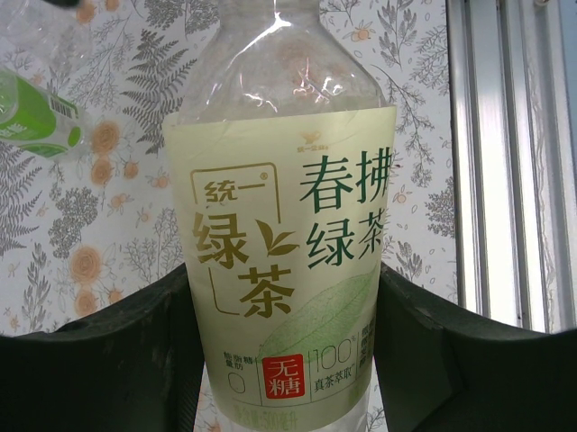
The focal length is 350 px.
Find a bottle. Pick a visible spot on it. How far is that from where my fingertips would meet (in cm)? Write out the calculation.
Where the fingertips would meet: at (288, 261), depth ≈ 14.9 cm
Bottle: at (41, 123), depth ≈ 34.1 cm
Ahead = object depth − fingertip depth = 34.1 − 14.9 = 19.2 cm
Right of the fingertips ≈ -24.0 cm
Down from the fingertips ≈ -11.0 cm
Distance = √(ahead² + right² + down²) = √(19.2² + (-24.0)² + (-11.0)²) = 32.6 cm
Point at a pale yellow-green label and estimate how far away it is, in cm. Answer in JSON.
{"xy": [281, 197], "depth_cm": 8.4}
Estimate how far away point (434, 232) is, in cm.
30.8
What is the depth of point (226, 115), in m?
0.08
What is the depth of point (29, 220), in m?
0.42
